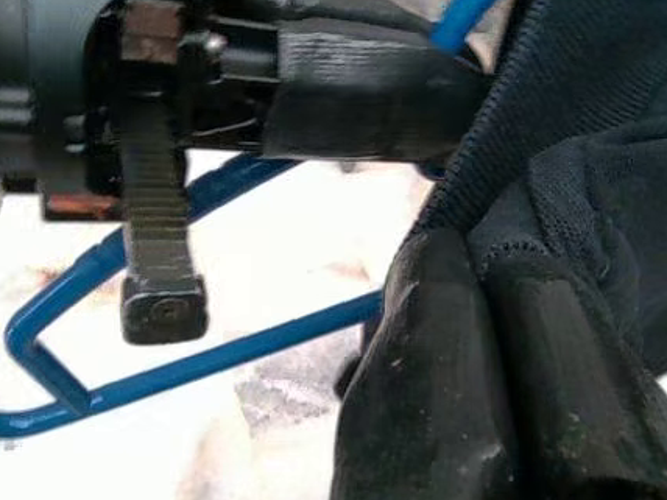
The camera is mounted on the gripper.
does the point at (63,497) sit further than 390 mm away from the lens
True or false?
True
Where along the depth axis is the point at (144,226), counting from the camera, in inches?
Maybe 4.1 in.
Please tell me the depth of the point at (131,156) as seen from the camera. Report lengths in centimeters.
It's 10.9 cm away.
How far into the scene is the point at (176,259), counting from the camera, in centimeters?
The point at (176,259) sits about 10.2 cm away.
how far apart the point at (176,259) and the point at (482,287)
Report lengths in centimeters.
Approximately 5.1 cm.
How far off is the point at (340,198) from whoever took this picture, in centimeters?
95.7 cm.
